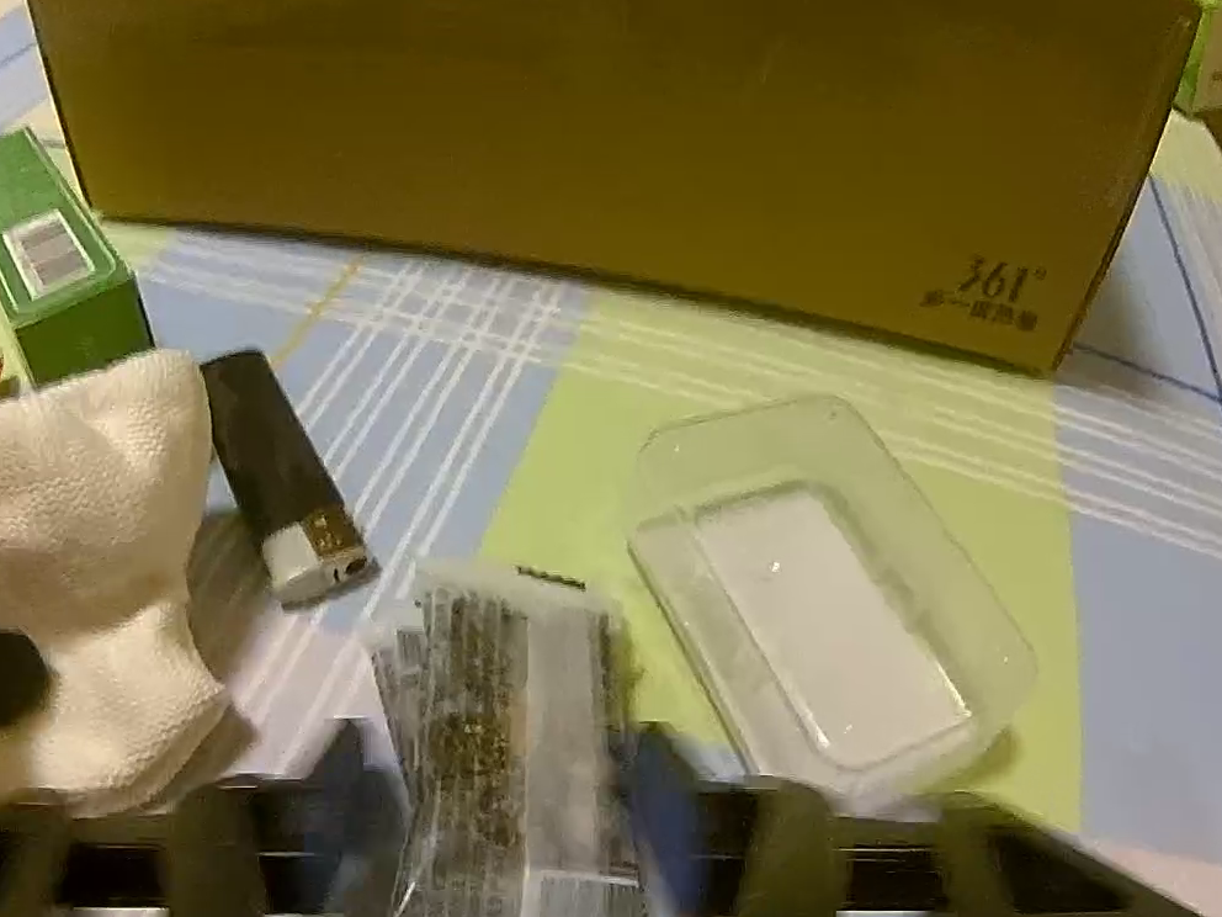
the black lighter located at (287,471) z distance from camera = 21 cm
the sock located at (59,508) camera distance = 15 cm
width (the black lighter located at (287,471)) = 2 cm
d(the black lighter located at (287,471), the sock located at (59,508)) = 7 cm
